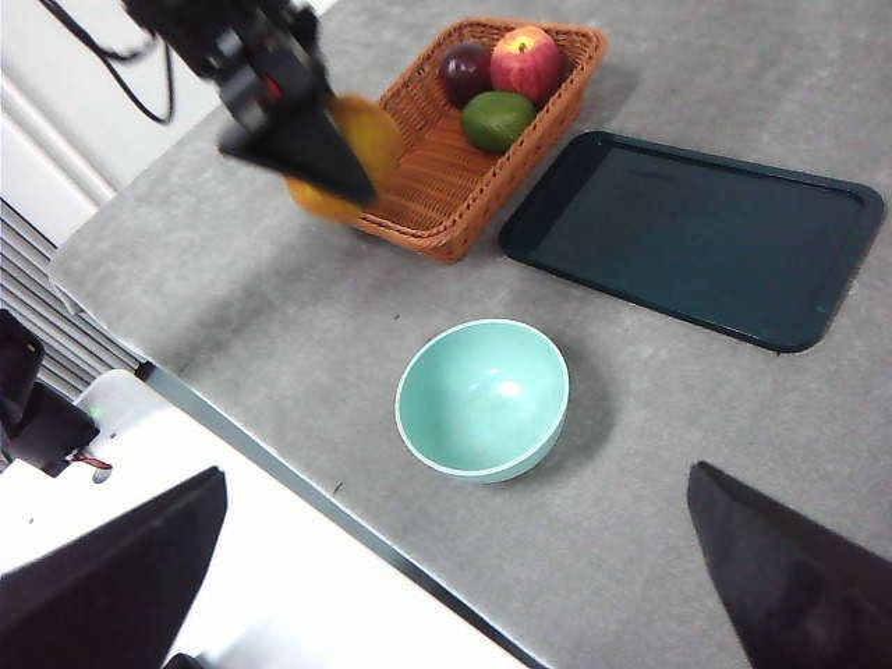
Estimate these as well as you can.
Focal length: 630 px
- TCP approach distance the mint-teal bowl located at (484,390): 0.322 m
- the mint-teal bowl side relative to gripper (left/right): right
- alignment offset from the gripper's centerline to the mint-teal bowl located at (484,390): 0.020 m to the right, then 0.141 m down
